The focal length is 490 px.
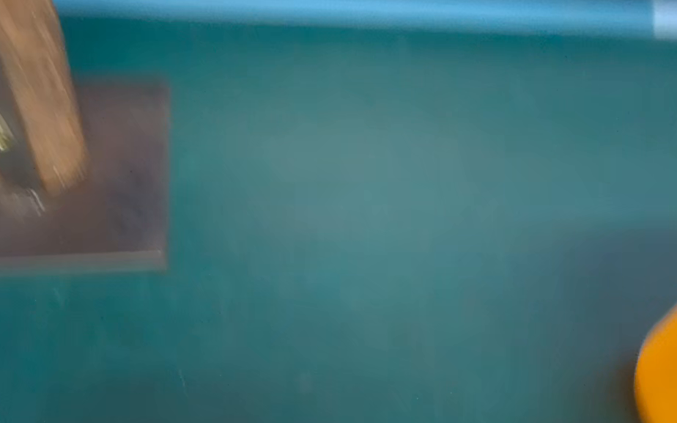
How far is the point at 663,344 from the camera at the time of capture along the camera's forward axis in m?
0.213

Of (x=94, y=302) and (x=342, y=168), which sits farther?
(x=342, y=168)

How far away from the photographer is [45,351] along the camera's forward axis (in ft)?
0.605

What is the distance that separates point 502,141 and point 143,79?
22.2 centimetres

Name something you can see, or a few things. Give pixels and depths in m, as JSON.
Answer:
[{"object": "brown base plate", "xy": [25, 241], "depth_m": 0.212}]

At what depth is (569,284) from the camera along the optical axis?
257 millimetres

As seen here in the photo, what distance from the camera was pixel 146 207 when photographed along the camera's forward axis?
237 mm

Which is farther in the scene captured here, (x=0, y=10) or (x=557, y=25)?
(x=557, y=25)

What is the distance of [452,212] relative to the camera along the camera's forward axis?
273mm

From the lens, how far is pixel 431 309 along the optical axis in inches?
9.16

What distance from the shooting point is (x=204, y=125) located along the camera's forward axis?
0.924 feet

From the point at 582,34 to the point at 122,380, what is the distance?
15.43 inches

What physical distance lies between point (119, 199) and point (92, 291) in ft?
0.167

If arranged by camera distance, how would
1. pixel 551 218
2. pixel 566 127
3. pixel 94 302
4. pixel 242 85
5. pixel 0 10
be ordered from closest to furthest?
pixel 0 10, pixel 94 302, pixel 551 218, pixel 242 85, pixel 566 127

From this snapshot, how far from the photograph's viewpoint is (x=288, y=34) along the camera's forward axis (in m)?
0.352

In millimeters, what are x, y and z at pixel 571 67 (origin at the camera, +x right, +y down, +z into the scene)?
(156, -91, 378)

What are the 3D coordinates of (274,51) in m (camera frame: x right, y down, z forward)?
(-0.046, -0.100, 0.337)

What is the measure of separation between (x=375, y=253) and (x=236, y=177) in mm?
83
